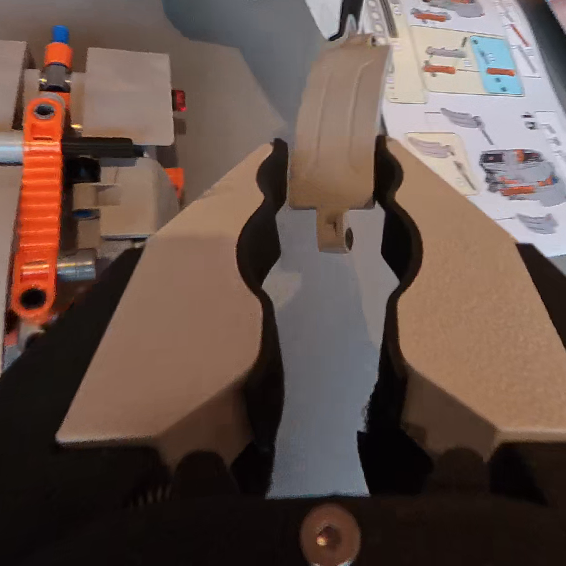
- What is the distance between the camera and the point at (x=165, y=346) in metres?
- The depth is 0.080 m.
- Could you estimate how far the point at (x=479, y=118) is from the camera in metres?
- It's about 0.252 m away.
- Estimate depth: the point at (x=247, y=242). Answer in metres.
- About 0.099 m.
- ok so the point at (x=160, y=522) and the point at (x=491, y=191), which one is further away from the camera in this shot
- It's the point at (x=491, y=191).
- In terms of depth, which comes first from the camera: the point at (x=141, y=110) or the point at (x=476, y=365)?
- The point at (x=476, y=365).
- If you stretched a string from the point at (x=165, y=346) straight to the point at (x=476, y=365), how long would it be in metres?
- 0.046 m
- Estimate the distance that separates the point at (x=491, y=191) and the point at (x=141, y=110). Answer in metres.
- Straight line: 0.173 m.
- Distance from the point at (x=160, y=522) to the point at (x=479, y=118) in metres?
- Around 0.254 m.
